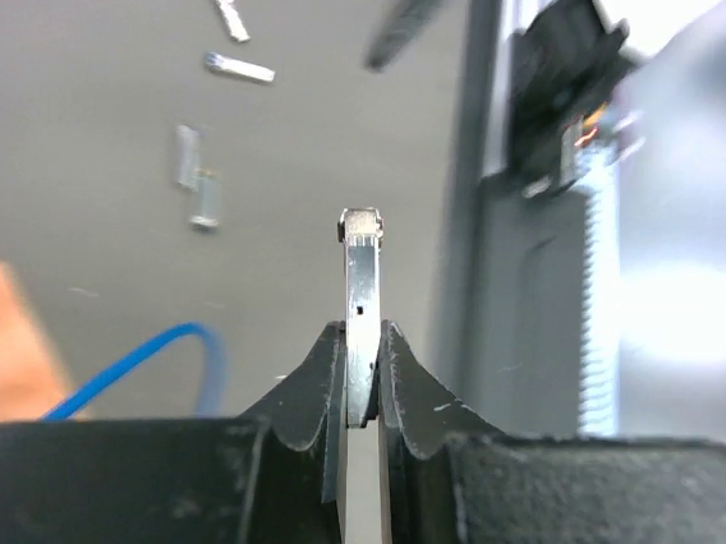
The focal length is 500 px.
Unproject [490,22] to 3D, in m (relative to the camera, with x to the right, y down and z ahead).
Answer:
(0.141, -0.277, 0.549)

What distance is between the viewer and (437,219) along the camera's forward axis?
48.1 centimetres

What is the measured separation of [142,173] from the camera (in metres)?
0.446

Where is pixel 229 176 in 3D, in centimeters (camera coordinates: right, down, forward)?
(-12.3, -8.7, 45.7)

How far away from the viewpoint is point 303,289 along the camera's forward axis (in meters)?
0.444

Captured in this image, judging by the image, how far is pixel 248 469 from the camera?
0.032 m

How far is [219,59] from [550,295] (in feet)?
1.280

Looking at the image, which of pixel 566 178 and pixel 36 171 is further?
pixel 566 178

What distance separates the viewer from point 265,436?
33 mm

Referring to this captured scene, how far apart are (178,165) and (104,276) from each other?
0.387 feet

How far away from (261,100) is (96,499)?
0.491 metres

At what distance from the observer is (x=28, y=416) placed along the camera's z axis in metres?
0.377

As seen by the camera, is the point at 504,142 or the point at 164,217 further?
the point at 504,142

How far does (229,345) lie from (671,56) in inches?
22.81

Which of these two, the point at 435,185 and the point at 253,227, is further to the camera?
the point at 435,185

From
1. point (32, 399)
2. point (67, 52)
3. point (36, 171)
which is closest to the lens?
point (32, 399)

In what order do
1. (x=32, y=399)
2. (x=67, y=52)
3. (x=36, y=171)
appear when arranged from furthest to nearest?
(x=67, y=52)
(x=36, y=171)
(x=32, y=399)

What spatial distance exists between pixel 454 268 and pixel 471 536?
453mm

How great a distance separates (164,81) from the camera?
47.0 cm

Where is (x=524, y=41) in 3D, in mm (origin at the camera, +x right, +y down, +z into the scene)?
(176, -252, 540)

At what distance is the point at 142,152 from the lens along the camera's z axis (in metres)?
0.451

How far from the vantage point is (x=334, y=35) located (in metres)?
0.511

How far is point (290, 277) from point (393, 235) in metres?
0.103
